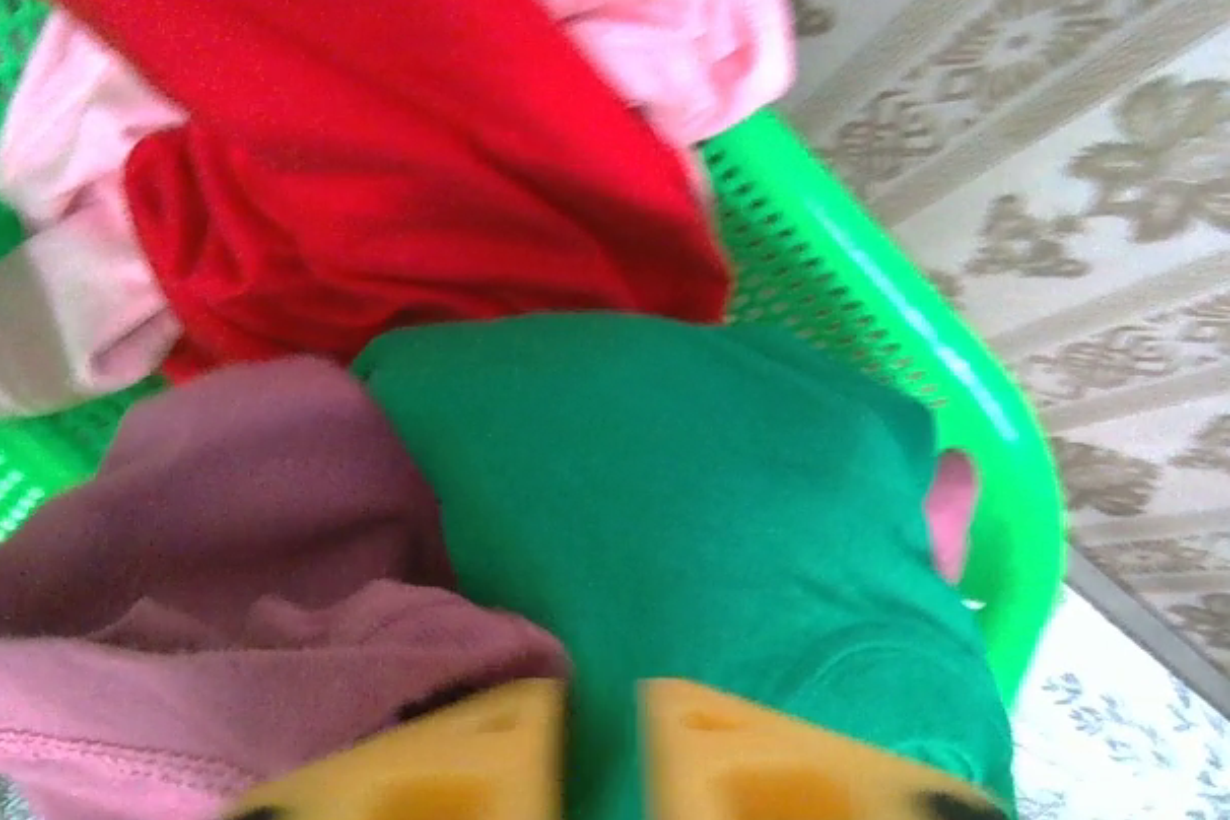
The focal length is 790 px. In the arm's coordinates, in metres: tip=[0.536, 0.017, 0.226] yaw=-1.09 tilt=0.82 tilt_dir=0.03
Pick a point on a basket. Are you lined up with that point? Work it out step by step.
Basket: at (821, 272)
Spot straight below the gripper: (556, 706)
Error right in the picture ≈ 0.145 m
Error up in the picture ≈ 0.137 m
Picture right, in the arm's axes = (cos(yaw), sin(yaw)) = (cos(-1.09), sin(-1.09)) = (0.462, -0.887)
Picture up, in the arm's axes = (-sin(yaw), cos(yaw)) = (0.887, 0.462)
Move = error right × picture right + error up × picture up = 0.145 × (0.462, -0.887) + 0.137 × (0.887, 0.462) = (0.189, -0.065) m
Target = tip + move = (0.536, 0.017) + (0.189, -0.065) = (0.725, -0.048) m
Distance to move = √(0.189² + (-0.065)²) = 0.200 m
Lined up (within 0.02 m)? 0.200 ≥ 0.02, so no
